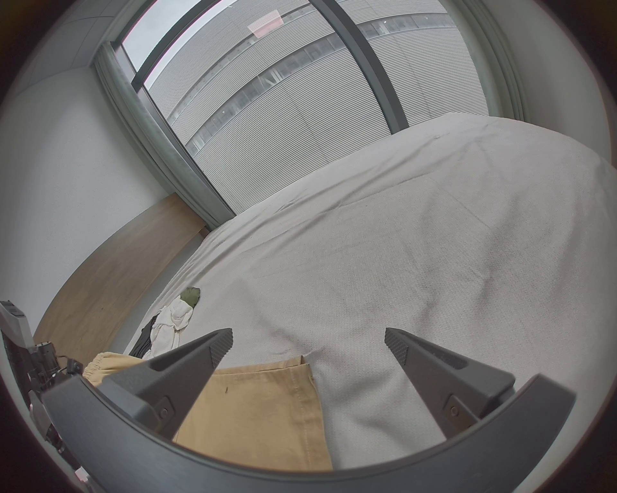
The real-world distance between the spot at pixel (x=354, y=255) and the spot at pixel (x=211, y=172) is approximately 137cm.
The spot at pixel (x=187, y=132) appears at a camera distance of 95cm.
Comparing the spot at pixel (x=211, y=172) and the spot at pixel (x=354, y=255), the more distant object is the spot at pixel (x=211, y=172).
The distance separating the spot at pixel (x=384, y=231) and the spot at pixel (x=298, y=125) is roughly 102cm.
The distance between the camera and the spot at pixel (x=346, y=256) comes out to 25cm.
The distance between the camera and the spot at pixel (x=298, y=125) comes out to 91cm.
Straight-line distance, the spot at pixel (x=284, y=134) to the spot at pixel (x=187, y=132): 80cm.
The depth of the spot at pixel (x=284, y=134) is 95cm.
